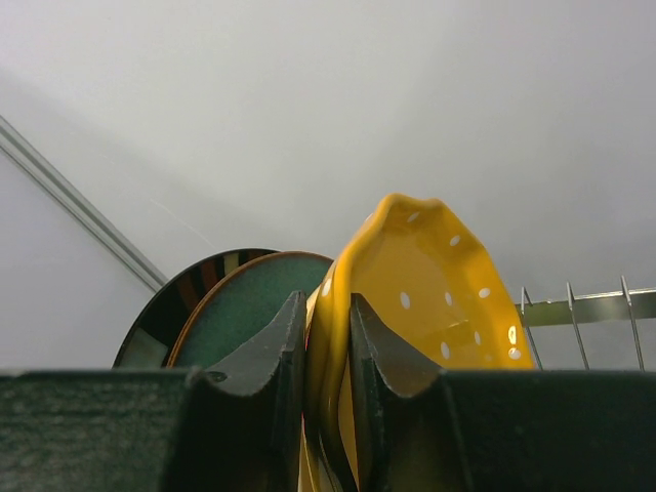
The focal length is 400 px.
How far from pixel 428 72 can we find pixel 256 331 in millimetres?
283

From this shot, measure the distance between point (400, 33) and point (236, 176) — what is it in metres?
0.282

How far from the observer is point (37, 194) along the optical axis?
0.663 meters

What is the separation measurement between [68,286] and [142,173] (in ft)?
0.844

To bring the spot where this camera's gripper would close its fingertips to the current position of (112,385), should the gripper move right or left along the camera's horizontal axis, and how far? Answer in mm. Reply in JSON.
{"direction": "left", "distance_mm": 17}

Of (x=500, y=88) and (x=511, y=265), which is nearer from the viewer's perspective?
(x=500, y=88)

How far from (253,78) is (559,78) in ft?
0.965

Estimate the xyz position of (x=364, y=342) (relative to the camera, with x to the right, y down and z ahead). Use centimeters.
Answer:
(0.8, 2.2, 9.5)

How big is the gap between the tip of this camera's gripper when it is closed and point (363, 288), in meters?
0.024

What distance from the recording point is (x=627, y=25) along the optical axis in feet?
0.982

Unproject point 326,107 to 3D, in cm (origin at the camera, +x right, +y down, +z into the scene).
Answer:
(-0.6, -15.2, 42.6)

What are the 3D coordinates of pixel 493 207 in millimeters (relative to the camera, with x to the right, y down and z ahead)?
(180, -48, 447)

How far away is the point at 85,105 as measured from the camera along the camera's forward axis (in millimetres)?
536

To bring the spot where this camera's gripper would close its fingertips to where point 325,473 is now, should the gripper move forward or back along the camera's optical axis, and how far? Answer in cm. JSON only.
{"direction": "back", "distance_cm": 3.8}

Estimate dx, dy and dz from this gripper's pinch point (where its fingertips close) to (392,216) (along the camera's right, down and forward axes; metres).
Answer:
(0.030, -0.035, 0.043)

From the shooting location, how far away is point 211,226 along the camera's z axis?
0.636 m

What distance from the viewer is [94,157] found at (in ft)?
1.994

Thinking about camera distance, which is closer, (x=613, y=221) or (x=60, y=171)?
(x=613, y=221)

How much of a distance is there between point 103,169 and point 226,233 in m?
0.216

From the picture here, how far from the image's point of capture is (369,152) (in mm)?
448

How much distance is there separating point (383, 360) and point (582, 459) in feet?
0.181

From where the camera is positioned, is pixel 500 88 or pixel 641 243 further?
pixel 641 243

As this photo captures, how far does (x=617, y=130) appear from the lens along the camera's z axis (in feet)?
1.151

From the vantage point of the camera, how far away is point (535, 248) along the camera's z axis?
1.534 feet

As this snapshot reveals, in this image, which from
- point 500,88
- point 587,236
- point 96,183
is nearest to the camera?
point 500,88

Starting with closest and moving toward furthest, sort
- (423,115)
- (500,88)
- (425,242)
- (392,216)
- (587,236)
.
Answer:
1. (392,216)
2. (425,242)
3. (500,88)
4. (423,115)
5. (587,236)

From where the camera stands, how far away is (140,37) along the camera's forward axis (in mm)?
438
